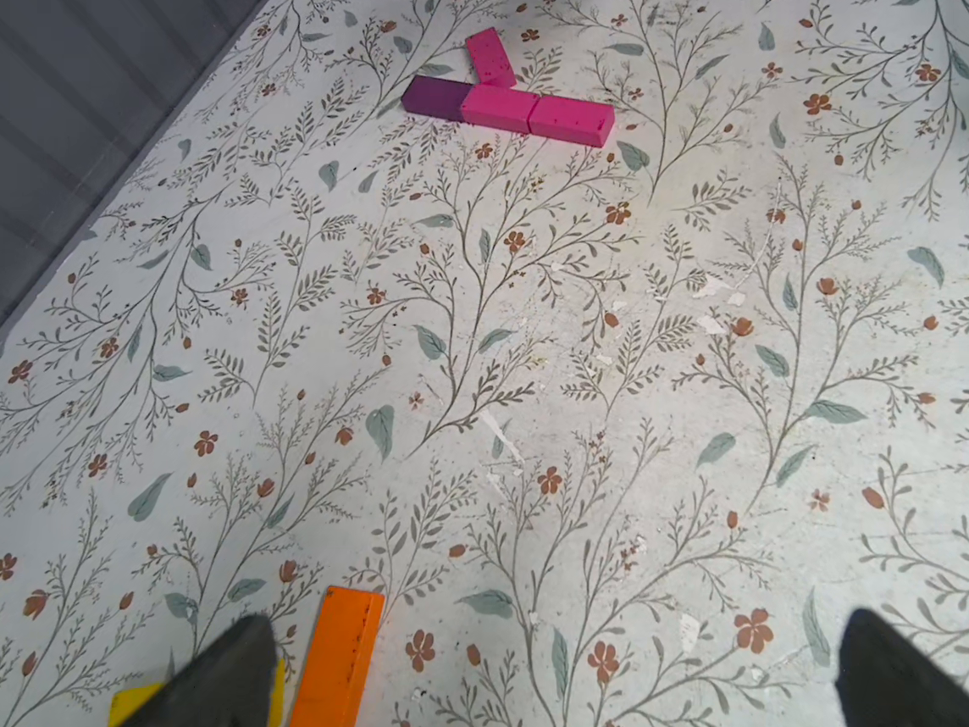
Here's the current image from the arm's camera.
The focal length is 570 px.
[request] Along the direction of approach, how far does the orange block seen at (351, 609) lie ahead of the tips?
(1) 53.2 centimetres
(2) 7.1 centimetres
(3) 13.9 centimetres
(4) 27.2 centimetres
[reply] (3)
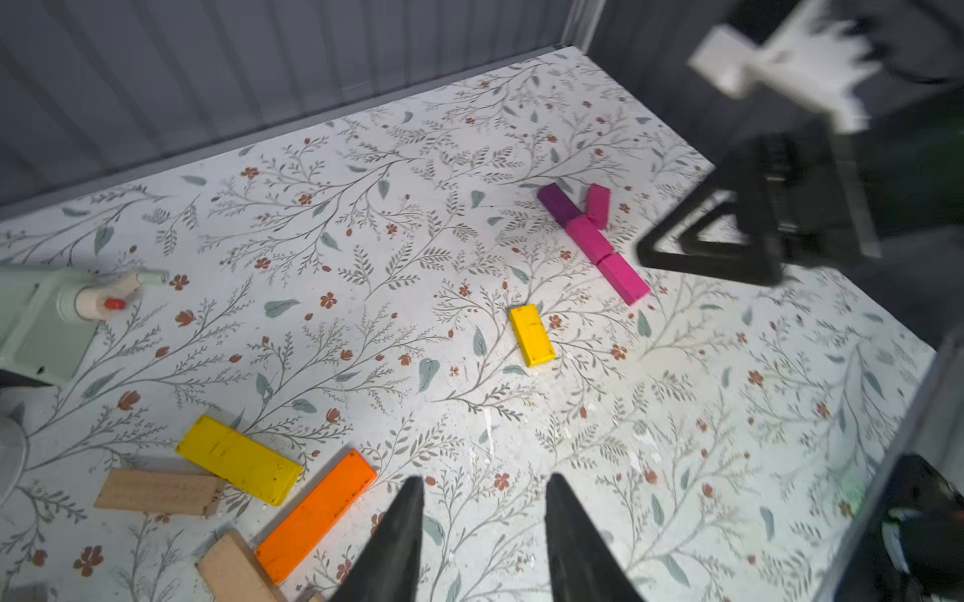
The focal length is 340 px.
[request] Along the direction of approach, how far does the orange block seen at (292, 540) lie ahead of the tips?
(1) 8.3 centimetres
(2) 17.6 centimetres
[reply] (1)
